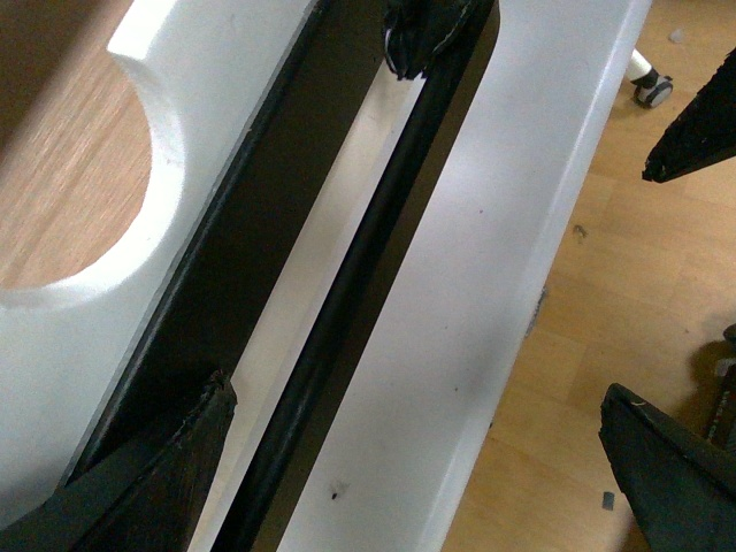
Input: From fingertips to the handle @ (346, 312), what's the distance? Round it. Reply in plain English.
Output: Around 0.02m to the handle @ (346, 312).
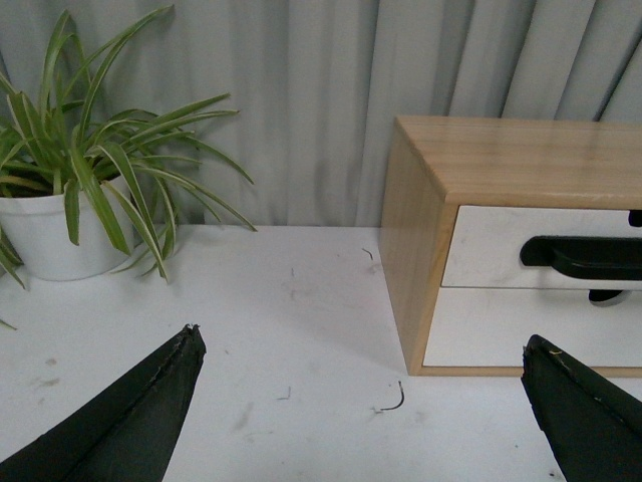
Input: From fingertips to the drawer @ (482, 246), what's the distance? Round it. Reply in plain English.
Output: Around 0.27m to the drawer @ (482, 246).
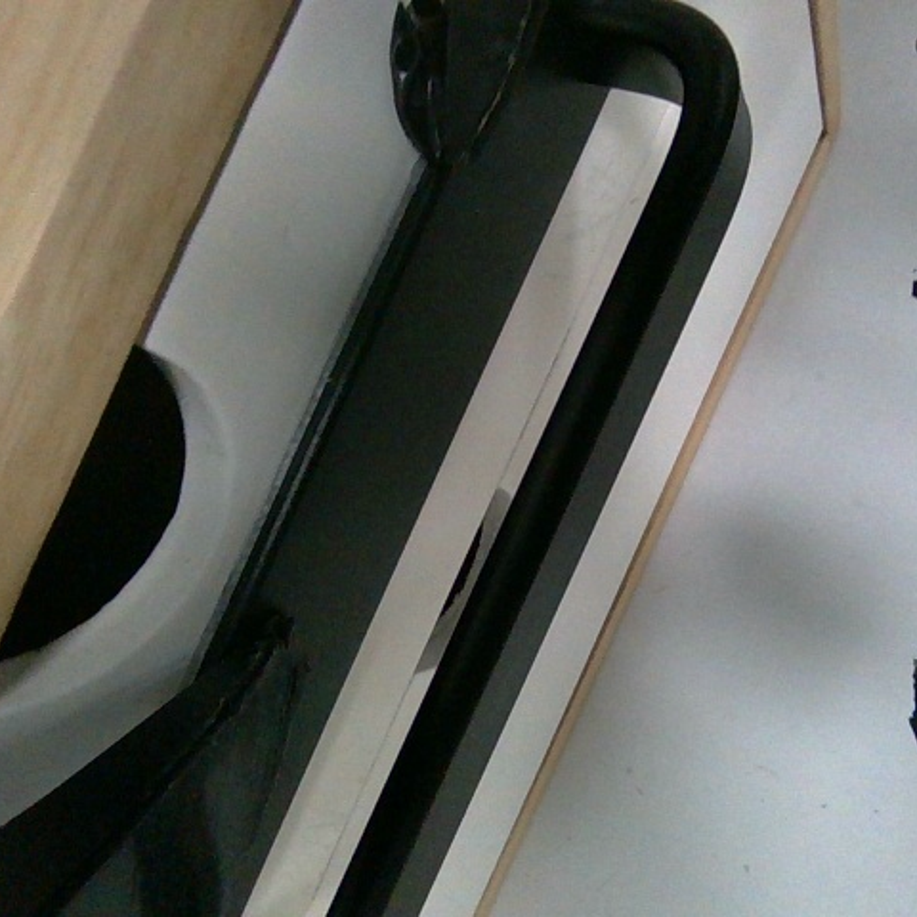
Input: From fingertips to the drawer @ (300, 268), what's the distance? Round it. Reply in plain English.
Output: Around 0.06m to the drawer @ (300, 268).
